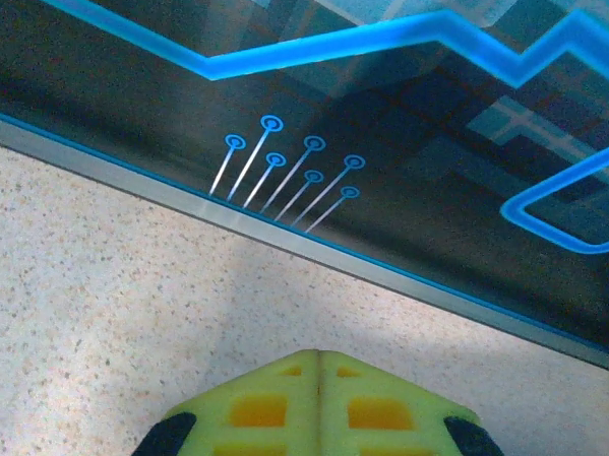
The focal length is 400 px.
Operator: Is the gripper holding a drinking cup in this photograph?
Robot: No, the gripper is not holding a drinking cup.
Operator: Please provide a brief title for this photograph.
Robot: Gripper above a speckled surface
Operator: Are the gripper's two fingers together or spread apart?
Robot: The two fingers are closed together.
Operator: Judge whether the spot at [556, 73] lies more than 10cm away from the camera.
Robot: yes
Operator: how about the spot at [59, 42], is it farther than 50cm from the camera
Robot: no
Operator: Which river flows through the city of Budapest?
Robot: The Danube
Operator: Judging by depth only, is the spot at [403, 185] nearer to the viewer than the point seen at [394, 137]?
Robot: no
